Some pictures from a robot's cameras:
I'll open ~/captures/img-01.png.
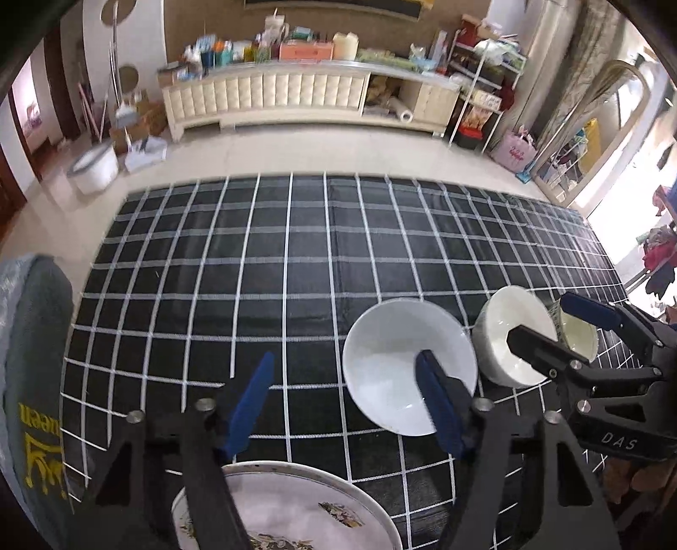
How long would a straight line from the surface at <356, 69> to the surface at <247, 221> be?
50.3 in.

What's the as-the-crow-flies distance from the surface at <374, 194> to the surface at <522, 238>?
11.1 in.

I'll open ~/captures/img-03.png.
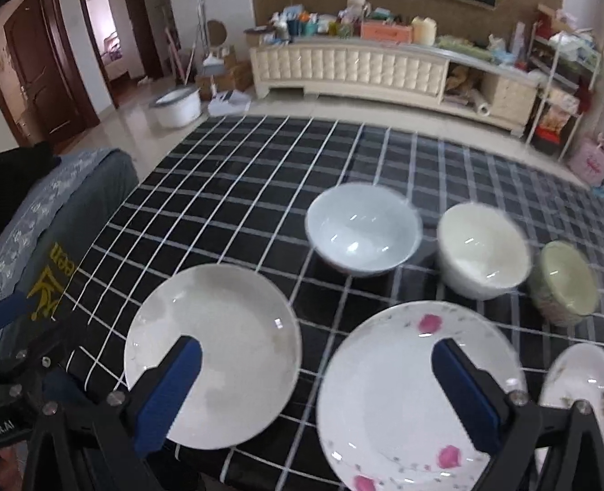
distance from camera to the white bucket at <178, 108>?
54.4 in.

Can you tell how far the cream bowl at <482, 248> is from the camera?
10.9 in.

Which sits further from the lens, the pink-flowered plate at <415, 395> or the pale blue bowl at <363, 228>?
The pale blue bowl.

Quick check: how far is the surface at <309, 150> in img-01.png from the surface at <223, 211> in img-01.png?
40.0 in.

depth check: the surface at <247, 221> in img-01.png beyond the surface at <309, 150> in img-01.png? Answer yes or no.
No.

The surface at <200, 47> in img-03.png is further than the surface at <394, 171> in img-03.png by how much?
46.5 in.

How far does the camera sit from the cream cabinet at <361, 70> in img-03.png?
52.0 in.

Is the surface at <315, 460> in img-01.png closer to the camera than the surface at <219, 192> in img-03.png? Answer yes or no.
Yes.

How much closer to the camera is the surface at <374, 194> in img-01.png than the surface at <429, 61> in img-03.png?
30.2 in.

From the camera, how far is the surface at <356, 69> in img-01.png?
40.2 in.

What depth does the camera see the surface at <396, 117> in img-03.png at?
53.4 in.

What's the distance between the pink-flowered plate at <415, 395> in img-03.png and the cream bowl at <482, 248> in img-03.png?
7.4 in.

